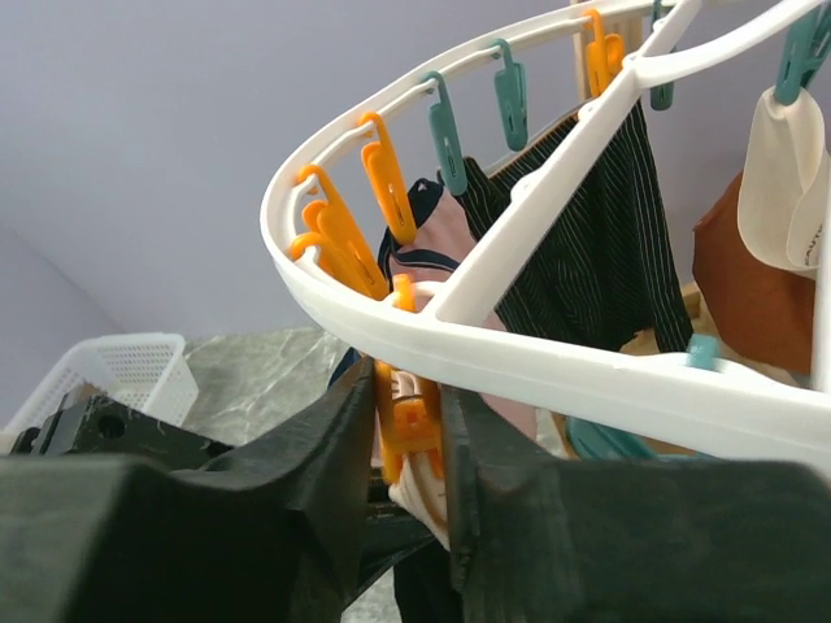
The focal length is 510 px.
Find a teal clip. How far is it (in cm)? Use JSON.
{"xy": [443, 122], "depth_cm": 28.5}
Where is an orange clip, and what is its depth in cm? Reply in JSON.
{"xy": [379, 156], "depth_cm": 25.3}
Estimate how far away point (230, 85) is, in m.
0.578
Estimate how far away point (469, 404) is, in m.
0.106
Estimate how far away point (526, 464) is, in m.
0.075
